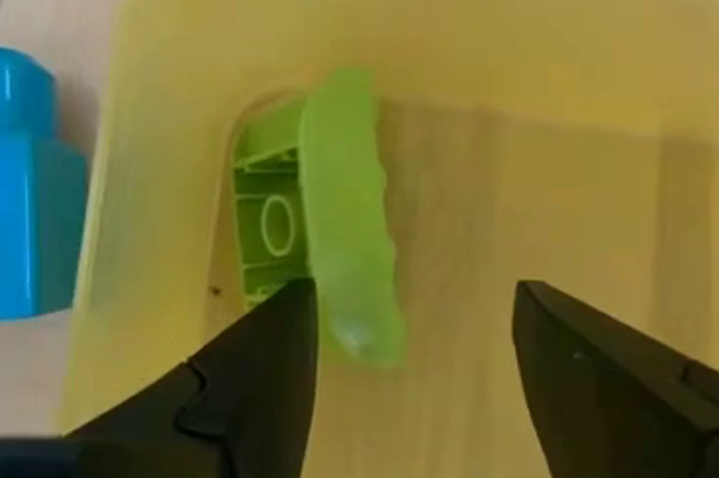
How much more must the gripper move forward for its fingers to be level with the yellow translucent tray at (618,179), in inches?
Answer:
The fingertips would draw even with the yellow translucent tray at (618,179) after a forward move of 2.9 in.
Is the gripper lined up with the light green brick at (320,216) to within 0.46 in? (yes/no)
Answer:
No.
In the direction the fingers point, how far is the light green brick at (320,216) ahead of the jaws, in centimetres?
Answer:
Ignoring sideways offset, the light green brick at (320,216) is ahead of the fingertips along the gripper's axis by 0.8 cm.
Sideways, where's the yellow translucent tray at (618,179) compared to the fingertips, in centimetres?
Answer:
To line the gripper up with the yellow translucent tray at (618,179), it needs to move 6.1 cm to the right.
